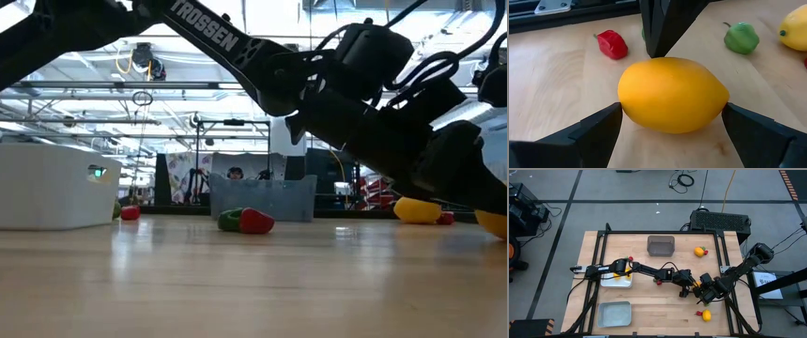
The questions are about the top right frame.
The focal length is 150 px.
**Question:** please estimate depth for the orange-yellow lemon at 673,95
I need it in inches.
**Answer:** 3.3 inches.

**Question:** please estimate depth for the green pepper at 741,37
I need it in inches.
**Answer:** 6.2 inches.

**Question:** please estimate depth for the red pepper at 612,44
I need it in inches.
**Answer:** 6.4 inches.

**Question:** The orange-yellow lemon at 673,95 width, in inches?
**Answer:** 1.9 inches.

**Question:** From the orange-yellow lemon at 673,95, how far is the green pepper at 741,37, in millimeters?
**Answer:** 123 millimeters.

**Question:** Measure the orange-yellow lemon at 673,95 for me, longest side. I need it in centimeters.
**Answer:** 7.0 centimeters.

